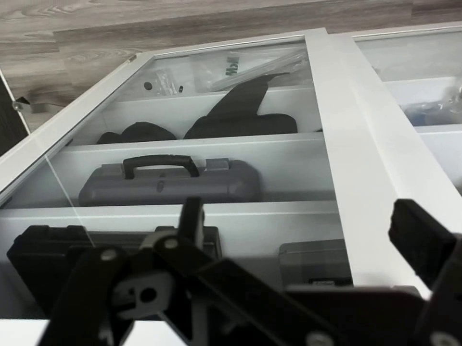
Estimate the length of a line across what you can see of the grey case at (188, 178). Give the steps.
True size ≈ 33.3 cm
Edge pixels: (86, 181), (259, 177)
Size in the image = √((259 - 86)² + (181 - 177)²) = 173 px
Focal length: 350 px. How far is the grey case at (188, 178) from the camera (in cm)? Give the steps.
Depth = focal length × true size / size in the image = 350 × 33.3 / 173 = 67.4 cm
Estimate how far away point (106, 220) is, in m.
0.524
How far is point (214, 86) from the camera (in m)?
1.206
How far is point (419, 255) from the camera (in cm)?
13.8
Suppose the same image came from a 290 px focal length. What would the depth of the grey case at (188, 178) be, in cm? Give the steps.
Depth = focal length × true size / size in the image = 290 × 33.3 / 173 = 55.8 cm
